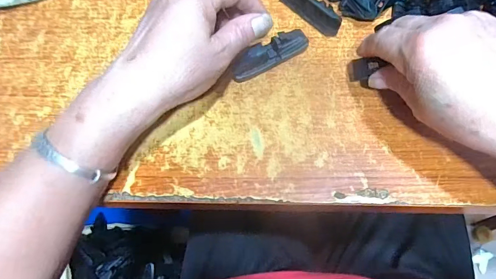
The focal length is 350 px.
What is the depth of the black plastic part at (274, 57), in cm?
30.8
